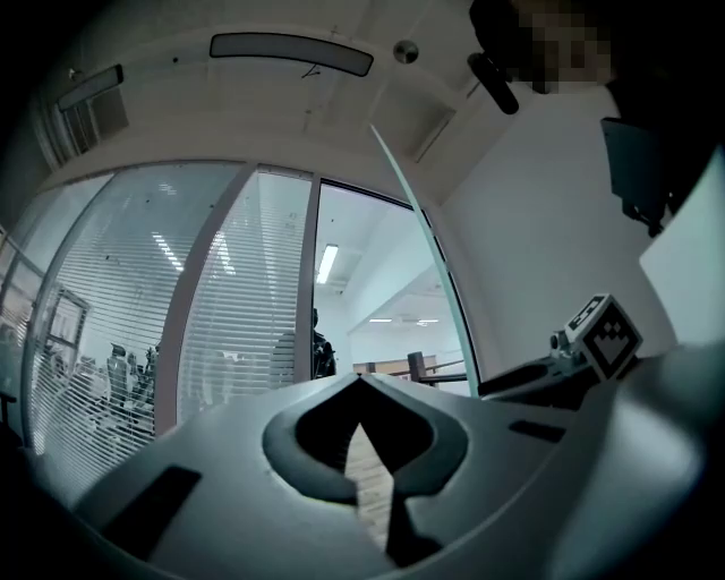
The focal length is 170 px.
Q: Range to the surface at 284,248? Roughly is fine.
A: 0.7 meters
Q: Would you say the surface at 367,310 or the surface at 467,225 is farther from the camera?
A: the surface at 367,310
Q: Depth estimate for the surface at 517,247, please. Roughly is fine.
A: 0.9 meters
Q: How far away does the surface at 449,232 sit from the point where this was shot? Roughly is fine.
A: 1.3 meters
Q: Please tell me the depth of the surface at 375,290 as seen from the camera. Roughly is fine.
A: 3.1 meters
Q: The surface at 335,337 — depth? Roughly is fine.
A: 4.3 meters
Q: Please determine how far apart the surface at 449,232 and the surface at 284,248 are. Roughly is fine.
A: 1.3 meters
